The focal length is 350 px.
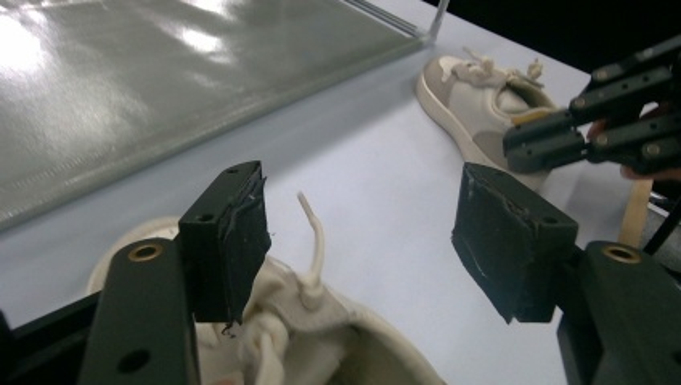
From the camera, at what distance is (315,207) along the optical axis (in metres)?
0.228

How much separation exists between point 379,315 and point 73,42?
1.108ft

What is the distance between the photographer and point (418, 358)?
0.120 metres

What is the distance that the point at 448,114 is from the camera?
29.6 cm

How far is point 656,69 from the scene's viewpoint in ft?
0.650

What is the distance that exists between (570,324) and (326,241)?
15.3cm

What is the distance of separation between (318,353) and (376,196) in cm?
14.2

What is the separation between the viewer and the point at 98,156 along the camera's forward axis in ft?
0.729

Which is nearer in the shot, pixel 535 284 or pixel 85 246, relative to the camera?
pixel 535 284

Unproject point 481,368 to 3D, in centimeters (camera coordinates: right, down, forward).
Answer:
(7.2, 9.0, 17.8)

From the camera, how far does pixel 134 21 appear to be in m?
0.338

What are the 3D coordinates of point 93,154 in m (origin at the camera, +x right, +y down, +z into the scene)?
(-0.158, -0.024, 0.222)

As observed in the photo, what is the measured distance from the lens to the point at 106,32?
0.317 meters

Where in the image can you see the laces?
[318,247]

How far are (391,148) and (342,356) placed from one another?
7.41 inches

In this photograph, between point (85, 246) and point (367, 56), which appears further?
point (367, 56)

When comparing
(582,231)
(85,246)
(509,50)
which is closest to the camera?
(85,246)

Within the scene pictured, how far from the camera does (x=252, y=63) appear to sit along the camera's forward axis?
1.073 ft
